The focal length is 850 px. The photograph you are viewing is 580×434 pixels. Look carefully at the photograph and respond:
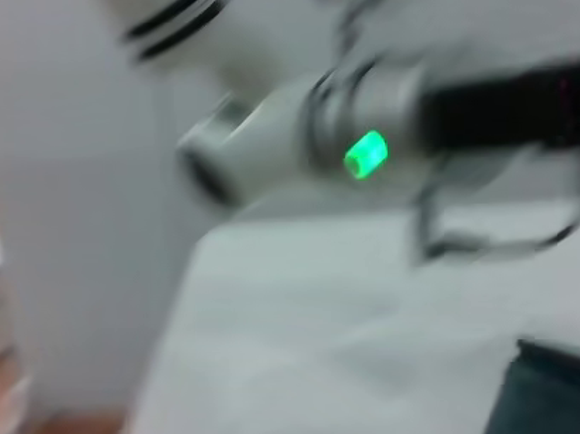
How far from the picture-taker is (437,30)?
1.36 meters

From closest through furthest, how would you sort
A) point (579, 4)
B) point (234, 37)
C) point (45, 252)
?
point (234, 37) → point (579, 4) → point (45, 252)

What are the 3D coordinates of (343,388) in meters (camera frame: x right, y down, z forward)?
(0.031, 0.099, 0.493)

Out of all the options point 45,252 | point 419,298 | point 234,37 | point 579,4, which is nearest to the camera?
point 234,37

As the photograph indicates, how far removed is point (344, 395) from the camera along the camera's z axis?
0.49m

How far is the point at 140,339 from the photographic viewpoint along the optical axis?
1.79 meters

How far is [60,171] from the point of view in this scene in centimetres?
162.4

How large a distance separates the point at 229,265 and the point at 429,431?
0.26 meters

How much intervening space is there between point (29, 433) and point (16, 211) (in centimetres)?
49.8

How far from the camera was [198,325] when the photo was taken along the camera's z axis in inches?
22.63

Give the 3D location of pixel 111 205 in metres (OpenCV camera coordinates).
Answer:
(-0.341, -0.021, 1.645)

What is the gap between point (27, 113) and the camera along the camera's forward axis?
1537mm

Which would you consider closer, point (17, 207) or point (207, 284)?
point (207, 284)

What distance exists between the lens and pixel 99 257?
171.3 cm

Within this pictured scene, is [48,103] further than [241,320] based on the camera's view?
Yes

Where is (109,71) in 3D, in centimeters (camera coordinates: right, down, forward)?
(-30.8, -24.9, 148.3)

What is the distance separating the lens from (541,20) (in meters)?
1.33

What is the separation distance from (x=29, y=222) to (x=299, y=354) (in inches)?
49.98

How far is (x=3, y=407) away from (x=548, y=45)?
1450 millimetres

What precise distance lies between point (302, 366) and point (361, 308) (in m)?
0.09

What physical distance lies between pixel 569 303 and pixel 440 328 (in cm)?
9.8

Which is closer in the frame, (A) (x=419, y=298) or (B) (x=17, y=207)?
(A) (x=419, y=298)

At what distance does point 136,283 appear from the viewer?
173.1 cm
